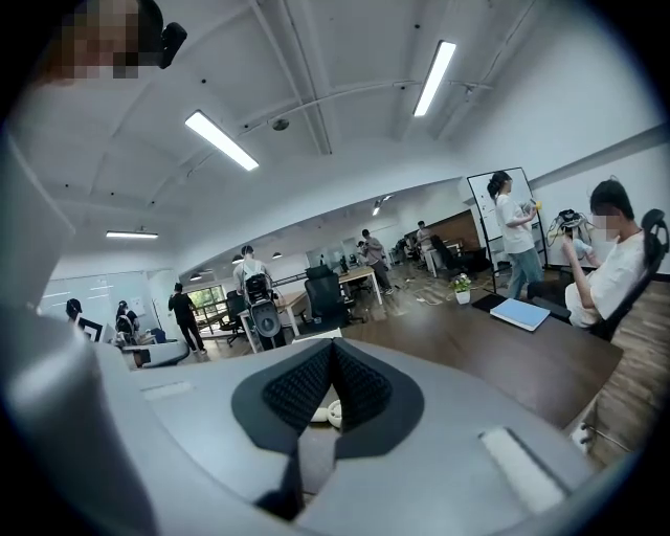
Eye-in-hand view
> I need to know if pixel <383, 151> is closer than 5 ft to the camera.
Nope.
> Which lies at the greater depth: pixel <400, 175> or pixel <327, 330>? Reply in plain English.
Pixel <400, 175>.
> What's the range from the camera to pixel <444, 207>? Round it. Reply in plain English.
Somewhere near 13 ft.
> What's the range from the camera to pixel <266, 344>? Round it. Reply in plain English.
Somewhere near 7 ft.
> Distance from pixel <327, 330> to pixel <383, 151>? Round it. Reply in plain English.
About 11 ft apart.
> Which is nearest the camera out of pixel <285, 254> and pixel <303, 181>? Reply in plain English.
The nearer one is pixel <303, 181>.
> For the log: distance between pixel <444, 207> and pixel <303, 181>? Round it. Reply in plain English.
approx 13 ft
